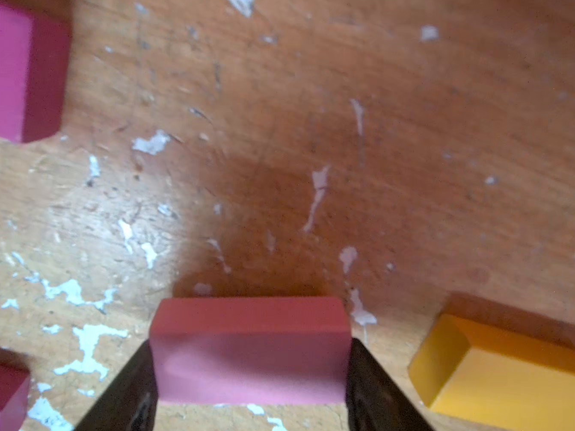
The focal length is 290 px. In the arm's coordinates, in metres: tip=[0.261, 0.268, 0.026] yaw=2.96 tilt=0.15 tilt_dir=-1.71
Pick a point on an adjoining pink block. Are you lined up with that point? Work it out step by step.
Adjoining pink block: at (236, 349)
Where the gripper would land: (254, 357)
Offset right in the image ~ -0.005 m
Offset up in the image ~ 0.009 m
Image right, in the arm's axes = (cos(yaw), sin(yaw)) = (cos(2.96), sin(2.96)) = (-0.984, 0.181)
Image up, in the arm's axes = (-sin(yaw), cos(yaw)) = (-0.181, -0.984)
Move = offset right * image right + offset up * image up = -0.005 * (-0.984, 0.181) + 0.009 * (-0.181, -0.984) = (0.003, -0.010) m
Goal = tip + move = (0.261, 0.268) + (0.003, -0.010) = (0.264, 0.258) m
Length of the move = sqrt(0.003**2 + (-0.010)**2) = 0.010 m
Lined up (within 0.02 m)? 0.010 < 0.02, so yes
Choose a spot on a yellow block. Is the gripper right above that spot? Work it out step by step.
Yellow block: at (493, 376)
Where the gripper would land: (254, 357)
Offset right in the image ~ 0.082 m
Offset up in the image ~ -0.008 m
Image right, in the arm's axes = (cos(yaw), sin(yaw)) = (cos(2.96), sin(2.96)) = (-0.984, 0.181)
Image up, in the arm's axes = (-sin(yaw), cos(yaw)) = (-0.181, -0.984)
Move = offset right * image right + offset up * image up = 0.082 * (-0.984, 0.181) + (-0.008) * (-0.181, -0.984) = (-0.079, 0.023) m
Goal = tip + move = (0.261, 0.268) + (-0.079, 0.023) = (0.182, 0.291) m
Length of the move = sqrt((-0.079)**2 + 0.023**2) = 0.082 m
Lined up (within 0.02 m)? 0.082 >= 0.02, so no
